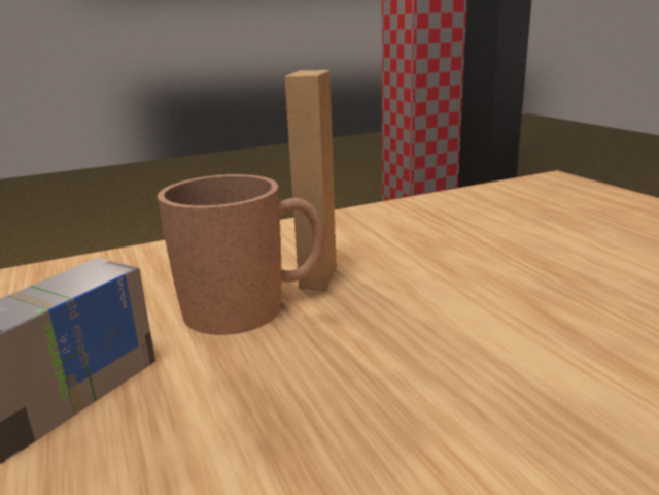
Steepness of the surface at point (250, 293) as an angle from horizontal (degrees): 86
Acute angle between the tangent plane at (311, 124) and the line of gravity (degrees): 0
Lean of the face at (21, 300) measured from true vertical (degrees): 90
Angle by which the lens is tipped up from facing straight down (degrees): 68
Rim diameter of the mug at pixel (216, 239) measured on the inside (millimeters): 83
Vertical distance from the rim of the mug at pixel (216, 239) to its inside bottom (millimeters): 102
